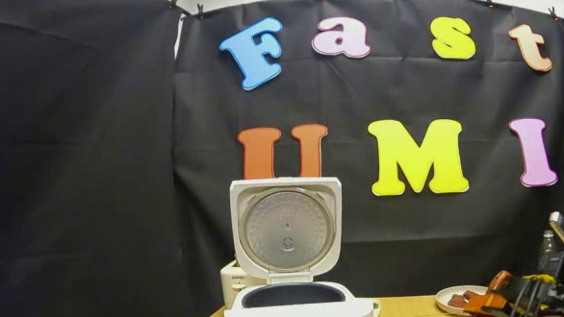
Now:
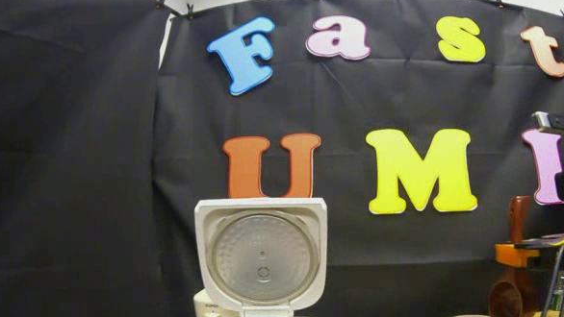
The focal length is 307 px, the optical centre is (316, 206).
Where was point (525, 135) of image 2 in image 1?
[512, 125]
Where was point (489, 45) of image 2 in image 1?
[479, 43]
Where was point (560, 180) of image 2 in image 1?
moved
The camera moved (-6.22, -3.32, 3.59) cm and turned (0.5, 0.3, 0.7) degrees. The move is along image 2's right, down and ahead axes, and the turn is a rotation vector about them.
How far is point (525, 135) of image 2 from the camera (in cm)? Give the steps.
Same point in image 1: (512, 125)
Lens distortion: too large to triangulate
Depth ~ 92.8 cm
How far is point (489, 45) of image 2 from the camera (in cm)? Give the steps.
Same point in image 1: (479, 43)
Lens distortion: too large to triangulate
Depth ~ 96.0 cm
